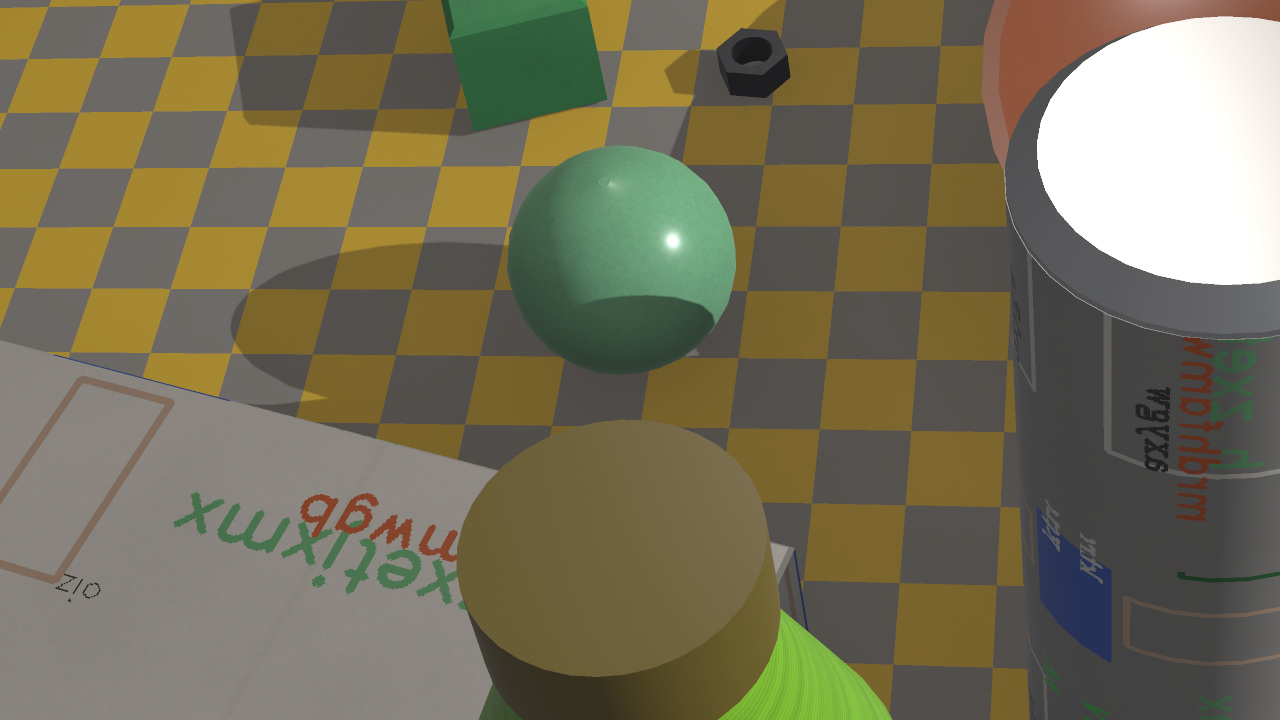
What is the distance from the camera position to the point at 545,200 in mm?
453

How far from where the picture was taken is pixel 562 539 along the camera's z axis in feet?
0.81

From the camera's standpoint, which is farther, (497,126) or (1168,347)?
(497,126)

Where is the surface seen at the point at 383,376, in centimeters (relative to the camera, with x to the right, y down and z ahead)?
(-4.8, 0.3, 48.3)

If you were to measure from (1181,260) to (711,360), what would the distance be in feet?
0.60

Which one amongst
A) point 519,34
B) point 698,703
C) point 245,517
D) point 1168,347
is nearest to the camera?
point 698,703

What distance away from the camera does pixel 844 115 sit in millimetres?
510

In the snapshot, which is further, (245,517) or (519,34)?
(519,34)

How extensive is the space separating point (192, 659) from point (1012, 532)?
0.460ft

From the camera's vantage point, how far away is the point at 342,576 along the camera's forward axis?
0.42 m

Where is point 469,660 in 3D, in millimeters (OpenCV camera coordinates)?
(-27, 48, 406)

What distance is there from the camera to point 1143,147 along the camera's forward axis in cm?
31.1

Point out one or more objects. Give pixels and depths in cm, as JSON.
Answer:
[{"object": "ball", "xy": [621, 260], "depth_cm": 44.4}]

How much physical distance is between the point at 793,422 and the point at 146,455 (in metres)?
0.12

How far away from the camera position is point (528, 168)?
1.683 feet

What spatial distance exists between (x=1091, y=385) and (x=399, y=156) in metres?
0.23

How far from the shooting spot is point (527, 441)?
18.44 inches

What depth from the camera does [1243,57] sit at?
318 millimetres
